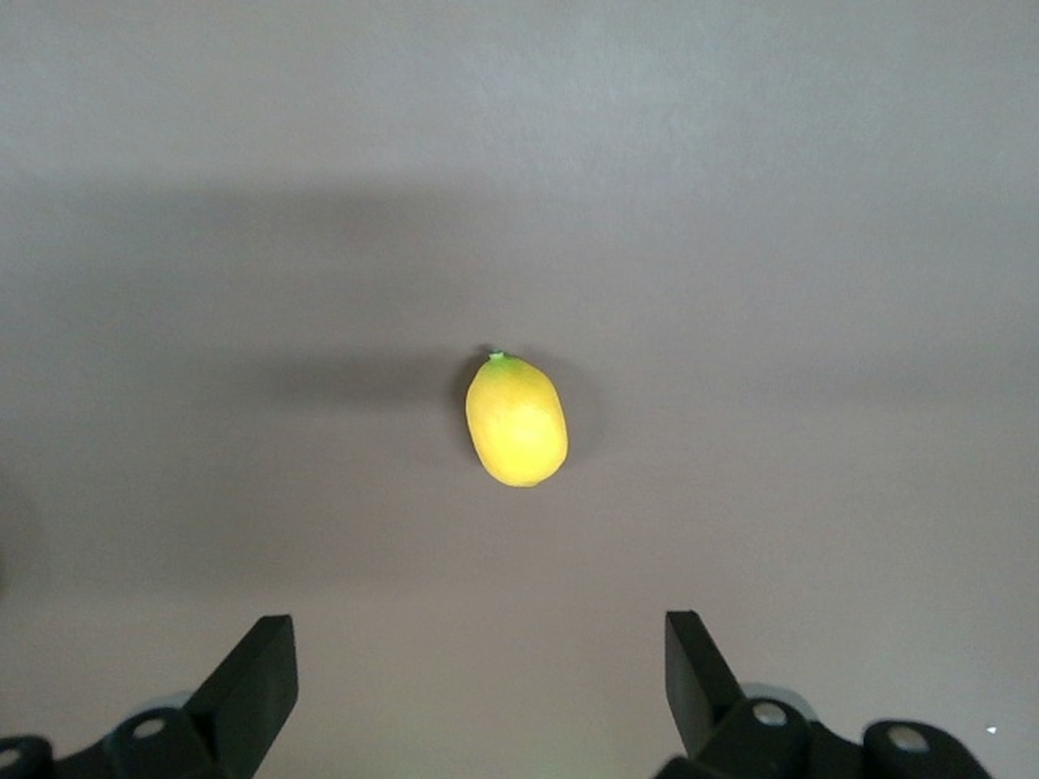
Prompt: Can the hand, opened 130 millimeters, get around the lemon? Yes or no?
Response: Yes.

Prompt: Check the length of the lemon. I need it in millimetres. Roughly is fine. Just the number.
Response: 85

